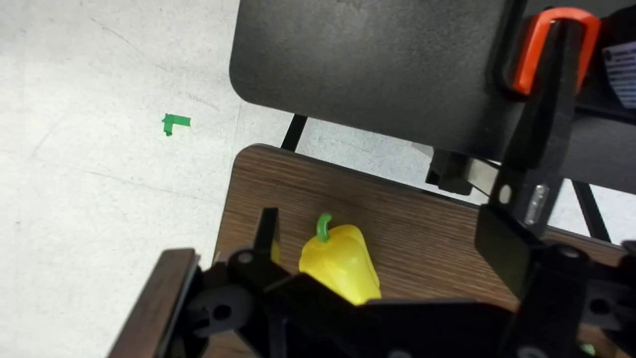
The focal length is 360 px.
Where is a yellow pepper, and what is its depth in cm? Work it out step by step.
Pixel: (334, 261)
Edge pixels: (311, 238), (379, 280)
Span in pixels = sqrt((379 - 311)**2 + (280 - 238)**2) = 80 px
Physical span ~ 5.3 cm
Depth = focal length * physical span / span in pixels = 360 * 5.3 / 80 = 23.9 cm
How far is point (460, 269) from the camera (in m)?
0.264
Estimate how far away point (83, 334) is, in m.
1.116
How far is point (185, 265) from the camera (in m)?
0.104
